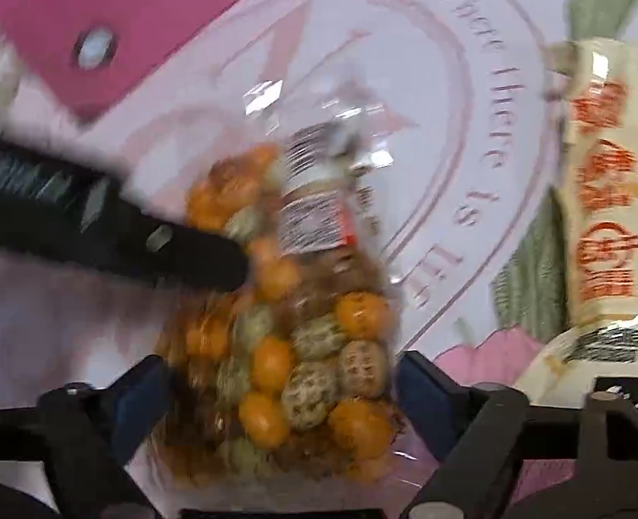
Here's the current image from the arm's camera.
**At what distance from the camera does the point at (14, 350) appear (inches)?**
8.4 inches

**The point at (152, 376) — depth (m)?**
0.121 metres

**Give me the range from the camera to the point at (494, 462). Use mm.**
72 millimetres

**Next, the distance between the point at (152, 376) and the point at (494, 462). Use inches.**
3.3 inches

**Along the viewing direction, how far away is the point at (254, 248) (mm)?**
142 millimetres

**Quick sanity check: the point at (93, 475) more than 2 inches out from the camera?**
yep

